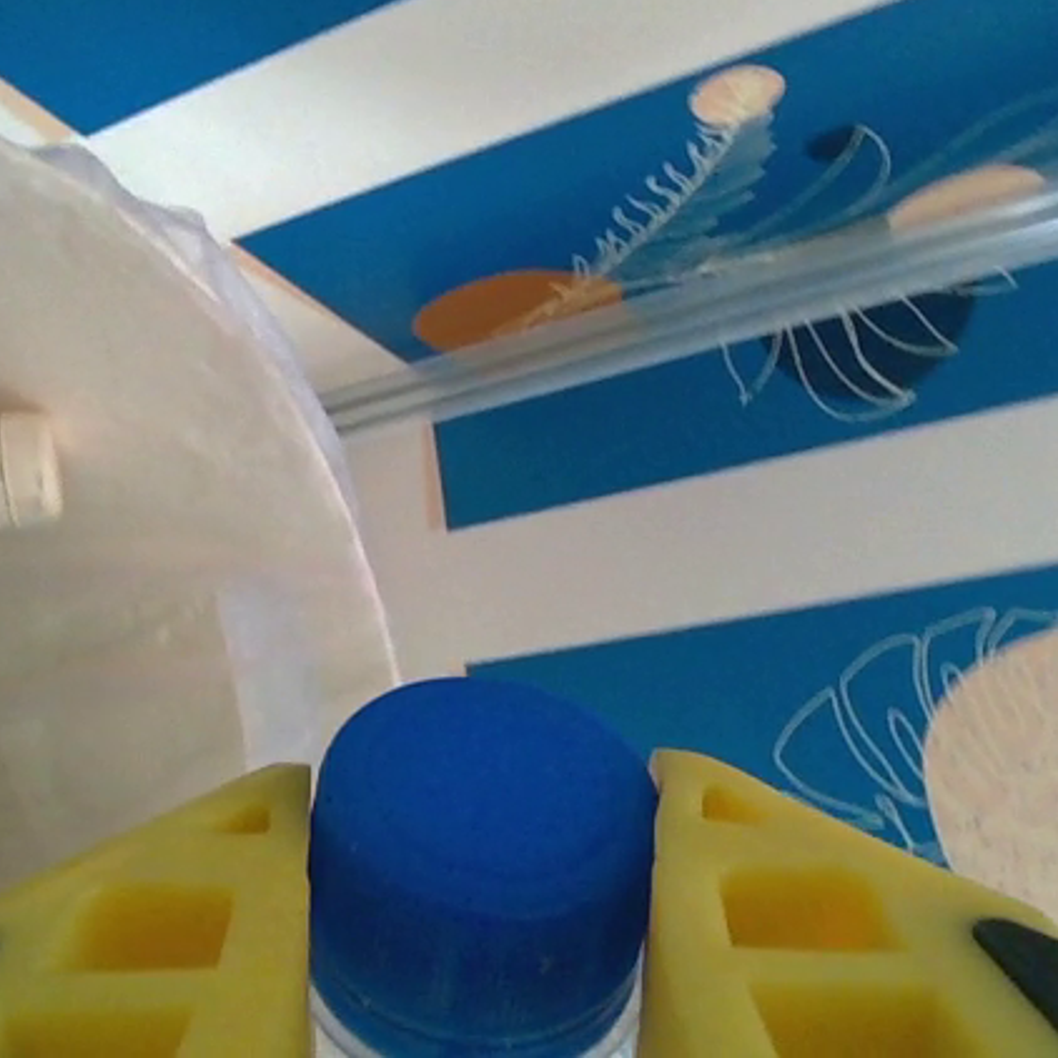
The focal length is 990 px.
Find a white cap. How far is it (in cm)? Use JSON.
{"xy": [18, 445], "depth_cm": 27.8}
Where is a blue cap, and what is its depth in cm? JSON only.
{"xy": [480, 818], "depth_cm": 7.5}
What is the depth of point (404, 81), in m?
0.490
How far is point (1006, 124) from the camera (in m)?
0.596
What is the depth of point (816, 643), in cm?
70.0
